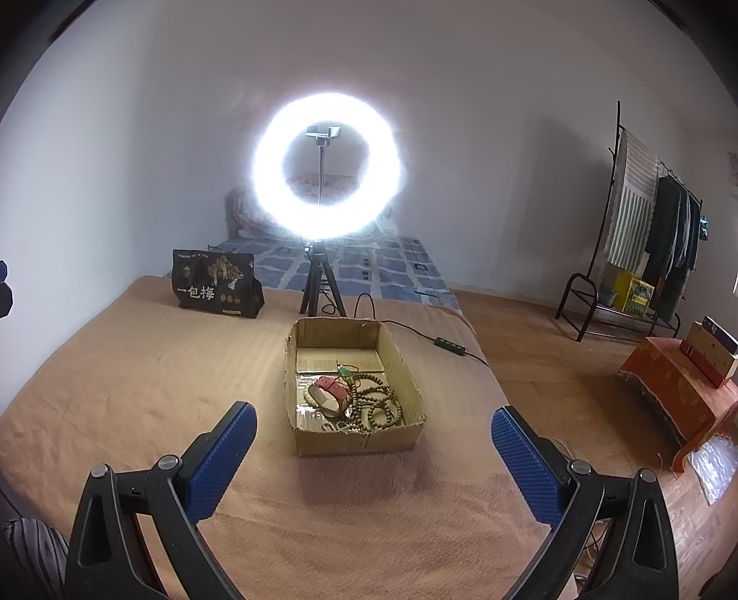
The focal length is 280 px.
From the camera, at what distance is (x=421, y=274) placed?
3.618 ft

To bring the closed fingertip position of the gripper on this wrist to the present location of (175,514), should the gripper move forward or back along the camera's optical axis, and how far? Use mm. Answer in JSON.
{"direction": "back", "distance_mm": 85}

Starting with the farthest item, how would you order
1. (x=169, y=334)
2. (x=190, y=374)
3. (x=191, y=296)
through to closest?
(x=191, y=296)
(x=169, y=334)
(x=190, y=374)

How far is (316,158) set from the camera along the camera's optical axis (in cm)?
145.7

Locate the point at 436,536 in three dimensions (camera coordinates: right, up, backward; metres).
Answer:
(0.075, -0.244, -0.248)

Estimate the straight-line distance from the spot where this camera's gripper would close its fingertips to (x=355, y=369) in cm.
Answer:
37.0

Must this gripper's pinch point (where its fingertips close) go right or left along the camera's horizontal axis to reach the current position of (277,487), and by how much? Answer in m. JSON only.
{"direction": "left", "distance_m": 0.111}

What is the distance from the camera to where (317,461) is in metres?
0.328

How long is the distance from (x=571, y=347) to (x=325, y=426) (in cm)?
163.1

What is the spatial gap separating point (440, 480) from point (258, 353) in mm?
382

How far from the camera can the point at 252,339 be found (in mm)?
542

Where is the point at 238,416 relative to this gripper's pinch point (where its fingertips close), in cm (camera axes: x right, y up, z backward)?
(-5.1, 0.0, 3.4)

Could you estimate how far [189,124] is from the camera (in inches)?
27.16

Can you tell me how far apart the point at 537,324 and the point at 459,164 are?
44.72 inches

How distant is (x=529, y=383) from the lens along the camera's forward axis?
3.526 ft

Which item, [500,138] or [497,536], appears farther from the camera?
[500,138]

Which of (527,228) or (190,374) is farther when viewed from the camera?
(527,228)

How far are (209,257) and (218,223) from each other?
730mm

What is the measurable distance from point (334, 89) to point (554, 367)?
2003mm

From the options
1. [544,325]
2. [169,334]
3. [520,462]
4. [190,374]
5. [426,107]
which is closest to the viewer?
[520,462]

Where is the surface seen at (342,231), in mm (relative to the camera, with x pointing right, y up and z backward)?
(-50, 166, -510)

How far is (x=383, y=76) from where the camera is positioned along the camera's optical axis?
1263mm

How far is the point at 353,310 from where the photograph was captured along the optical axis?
2.316ft

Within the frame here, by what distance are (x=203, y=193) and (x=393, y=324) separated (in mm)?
949

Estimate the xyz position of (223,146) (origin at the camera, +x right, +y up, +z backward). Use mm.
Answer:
(-654, 775, -968)

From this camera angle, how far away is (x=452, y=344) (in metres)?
0.607

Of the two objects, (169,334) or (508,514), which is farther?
(169,334)
